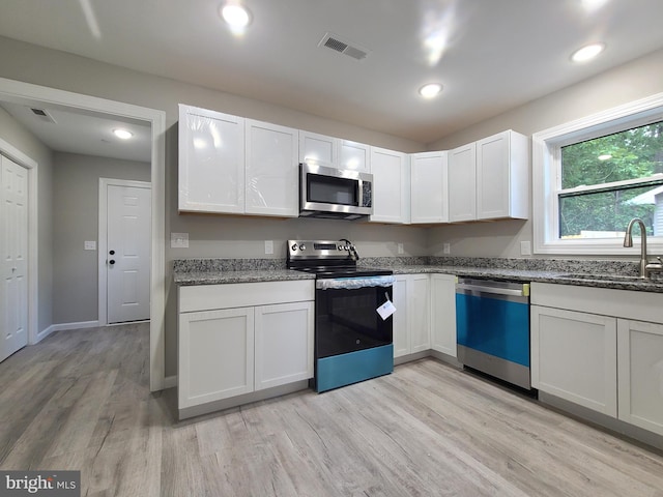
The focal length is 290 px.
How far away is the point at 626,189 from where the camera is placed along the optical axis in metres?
2.29

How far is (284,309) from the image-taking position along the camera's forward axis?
214cm

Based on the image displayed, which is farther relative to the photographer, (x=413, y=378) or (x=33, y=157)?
(x=33, y=157)

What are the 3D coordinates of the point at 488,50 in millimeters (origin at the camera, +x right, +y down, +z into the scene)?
(1088, -1375, 2031)

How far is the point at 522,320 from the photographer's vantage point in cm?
218

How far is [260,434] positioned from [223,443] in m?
0.21

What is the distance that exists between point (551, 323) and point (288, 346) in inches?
72.9

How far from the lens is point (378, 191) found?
305 cm

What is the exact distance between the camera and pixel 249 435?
5.68ft

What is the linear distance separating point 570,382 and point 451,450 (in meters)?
1.00

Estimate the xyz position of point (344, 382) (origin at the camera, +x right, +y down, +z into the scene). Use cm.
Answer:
(10, 107, 234)

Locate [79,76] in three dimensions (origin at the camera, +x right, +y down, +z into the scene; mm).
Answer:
(-1828, -1250, 2123)

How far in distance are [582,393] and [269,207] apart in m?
2.53

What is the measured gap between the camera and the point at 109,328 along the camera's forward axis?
4.19 metres

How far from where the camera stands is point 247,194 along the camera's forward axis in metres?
2.34

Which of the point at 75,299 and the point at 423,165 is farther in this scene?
the point at 75,299

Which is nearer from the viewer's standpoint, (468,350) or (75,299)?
(468,350)

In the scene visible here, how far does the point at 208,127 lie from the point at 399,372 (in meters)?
2.57

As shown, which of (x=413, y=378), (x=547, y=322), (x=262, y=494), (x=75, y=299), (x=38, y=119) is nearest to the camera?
(x=262, y=494)

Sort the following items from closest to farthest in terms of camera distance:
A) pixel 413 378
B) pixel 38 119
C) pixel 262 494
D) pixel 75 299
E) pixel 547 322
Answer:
pixel 262 494
pixel 547 322
pixel 413 378
pixel 38 119
pixel 75 299

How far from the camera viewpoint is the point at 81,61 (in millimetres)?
2133

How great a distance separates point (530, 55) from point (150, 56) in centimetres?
272

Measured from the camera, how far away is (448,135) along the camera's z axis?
3572 mm
